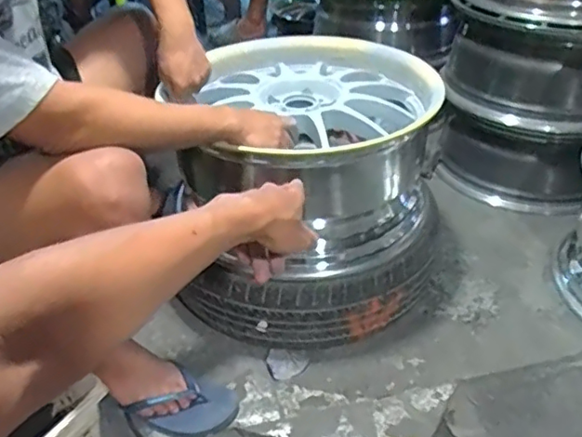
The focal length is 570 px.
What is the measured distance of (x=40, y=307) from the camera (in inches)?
11.41

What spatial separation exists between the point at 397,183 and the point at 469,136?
1.985 ft

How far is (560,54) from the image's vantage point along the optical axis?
4.009ft

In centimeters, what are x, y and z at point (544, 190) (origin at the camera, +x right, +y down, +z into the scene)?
(62.7, -7.0, 140.4)

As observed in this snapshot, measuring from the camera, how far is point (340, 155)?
863 mm

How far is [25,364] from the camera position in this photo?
0.282 m

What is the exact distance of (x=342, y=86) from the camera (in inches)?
40.30

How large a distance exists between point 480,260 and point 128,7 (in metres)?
0.906

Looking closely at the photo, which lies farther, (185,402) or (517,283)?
(517,283)

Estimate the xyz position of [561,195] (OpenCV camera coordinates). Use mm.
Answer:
(666, -56, 1399)

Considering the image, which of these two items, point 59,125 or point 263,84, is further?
point 263,84

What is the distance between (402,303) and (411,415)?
0.194 m

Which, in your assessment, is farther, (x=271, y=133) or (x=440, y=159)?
(x=440, y=159)

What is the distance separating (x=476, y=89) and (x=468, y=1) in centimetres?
20.2

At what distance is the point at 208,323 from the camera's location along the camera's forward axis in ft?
3.365

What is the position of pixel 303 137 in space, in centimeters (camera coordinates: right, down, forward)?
(2.1, -13.6, 94.8)

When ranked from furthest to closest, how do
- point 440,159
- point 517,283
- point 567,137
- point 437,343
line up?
point 440,159 → point 567,137 → point 517,283 → point 437,343

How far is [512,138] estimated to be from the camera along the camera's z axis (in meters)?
1.407

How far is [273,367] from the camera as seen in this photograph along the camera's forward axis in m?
1.008

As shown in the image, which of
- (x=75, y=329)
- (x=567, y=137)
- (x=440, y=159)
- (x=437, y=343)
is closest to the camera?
(x=75, y=329)

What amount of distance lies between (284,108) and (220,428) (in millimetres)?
554

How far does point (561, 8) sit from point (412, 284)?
0.711m

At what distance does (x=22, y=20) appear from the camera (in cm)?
80.1
